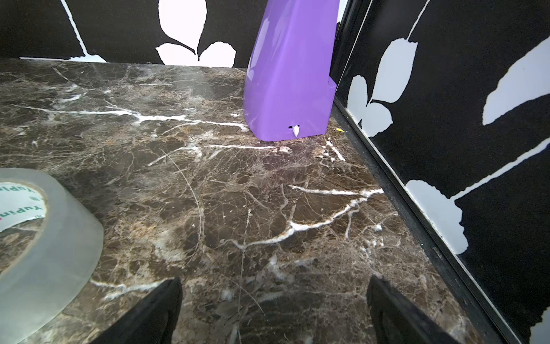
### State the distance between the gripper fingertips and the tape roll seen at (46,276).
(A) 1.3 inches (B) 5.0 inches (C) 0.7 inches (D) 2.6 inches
B

